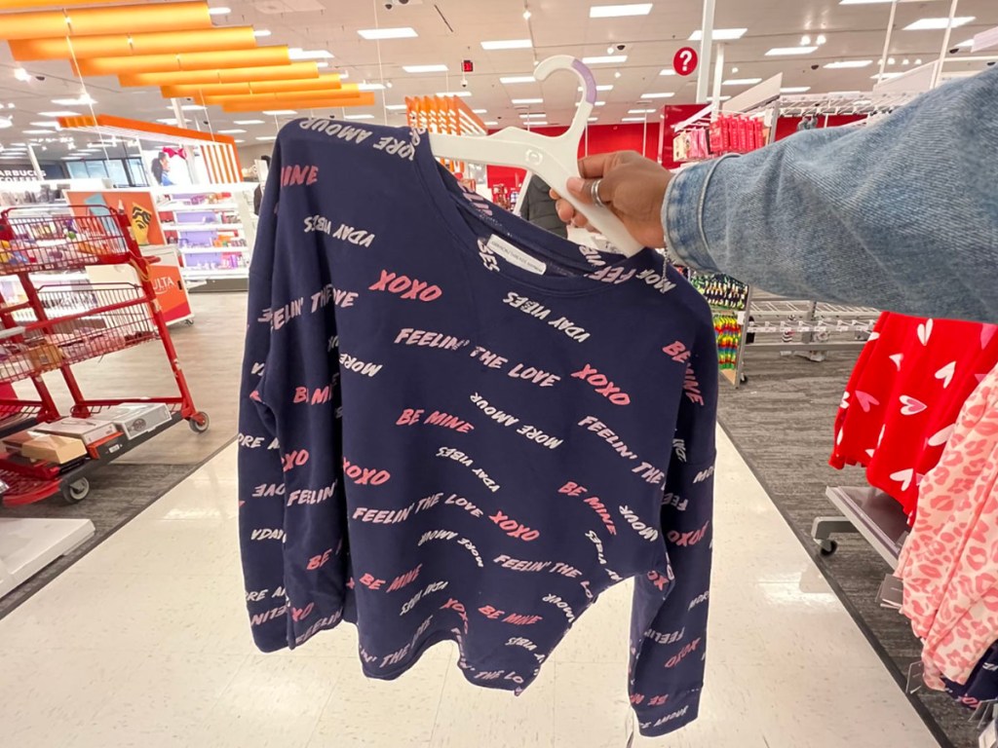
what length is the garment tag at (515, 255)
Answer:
2.9 inches
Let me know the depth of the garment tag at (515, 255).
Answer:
27.4 inches
